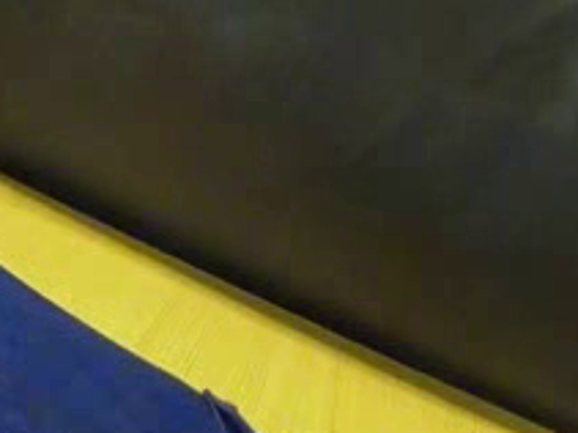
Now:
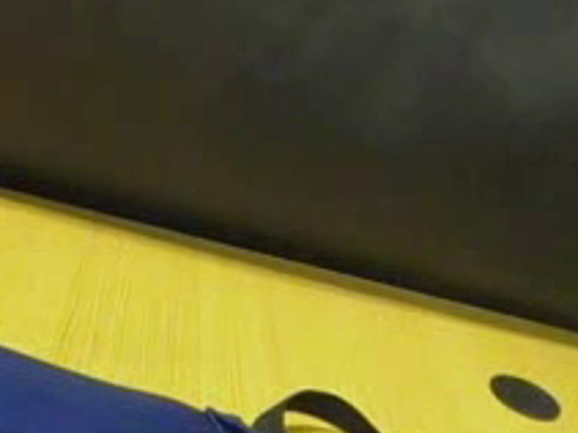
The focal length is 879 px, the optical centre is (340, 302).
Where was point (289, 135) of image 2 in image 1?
[392, 225]
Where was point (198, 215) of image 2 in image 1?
[287, 288]
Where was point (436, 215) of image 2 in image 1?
[529, 331]
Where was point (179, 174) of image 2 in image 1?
[276, 244]
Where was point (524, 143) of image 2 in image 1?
out of view
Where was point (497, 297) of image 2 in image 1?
out of view
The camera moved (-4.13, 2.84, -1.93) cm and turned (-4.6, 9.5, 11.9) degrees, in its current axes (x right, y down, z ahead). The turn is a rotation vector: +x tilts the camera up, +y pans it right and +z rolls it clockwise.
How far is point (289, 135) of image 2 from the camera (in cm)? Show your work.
Match in image 1: (392, 225)
Lens distortion: too large to triangulate
Depth by eye ≈ 57.2 cm
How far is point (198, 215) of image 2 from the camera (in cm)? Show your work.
Match in image 1: (287, 288)
Lens distortion: too large to triangulate
Depth by eye ≈ 60.5 cm
